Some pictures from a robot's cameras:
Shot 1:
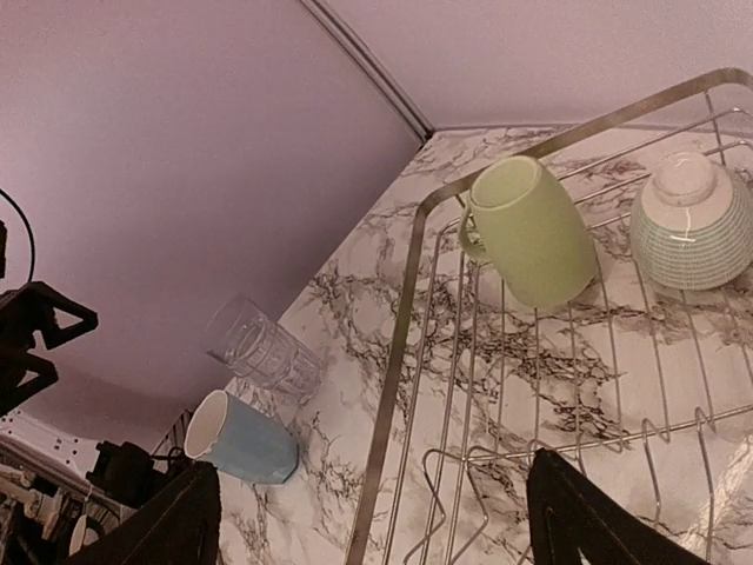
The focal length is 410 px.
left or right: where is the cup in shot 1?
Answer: right
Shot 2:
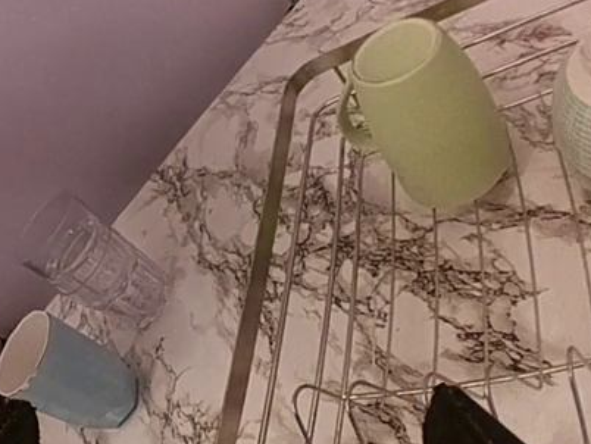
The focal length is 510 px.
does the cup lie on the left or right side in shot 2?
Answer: right
